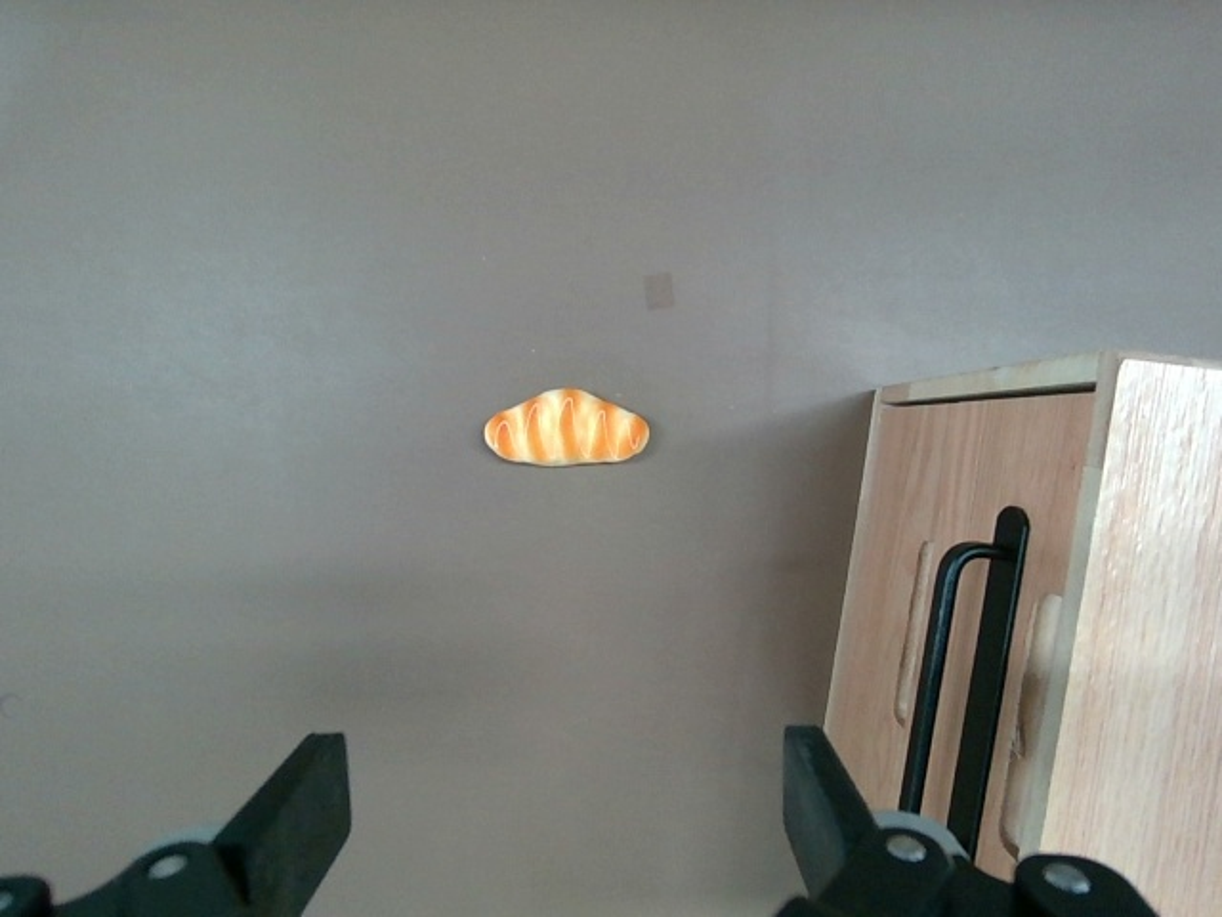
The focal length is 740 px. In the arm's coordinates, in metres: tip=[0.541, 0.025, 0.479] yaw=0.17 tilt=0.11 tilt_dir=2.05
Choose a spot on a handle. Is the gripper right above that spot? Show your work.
Handle: at (1007, 553)
Spot straight below the gripper: (618, 495)
Offset right in the picture ≈ 0.201 m
Offset up in the picture ≈ -0.005 m
Picture right, in the arm's axes = (cos(yaw), sin(yaw)) = (cos(0.17), sin(0.17)) = (0.986, 0.169)
Picture up, in the arm's axes = (-sin(yaw), cos(yaw)) = (-0.169, 0.986)
Move = offset right × picture right + offset up × picture up = 0.201 × (0.986, 0.169) + (-0.005) × (-0.169, 0.986) = (0.199, 0.029) m
New position = tip + move = (0.541, 0.025) + (0.199, 0.029) = (0.740, 0.054) m
Distance to move = √(0.199² + 0.029²) = 0.201 m
Lined up (within 0.02 m)? 0.201 ≥ 0.02, so no
